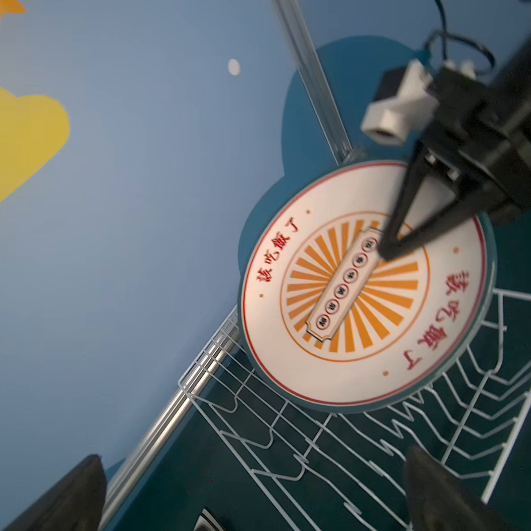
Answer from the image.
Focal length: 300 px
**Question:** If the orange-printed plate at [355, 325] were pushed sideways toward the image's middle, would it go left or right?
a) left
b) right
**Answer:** a

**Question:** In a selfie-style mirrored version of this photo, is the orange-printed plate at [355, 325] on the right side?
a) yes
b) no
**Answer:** b

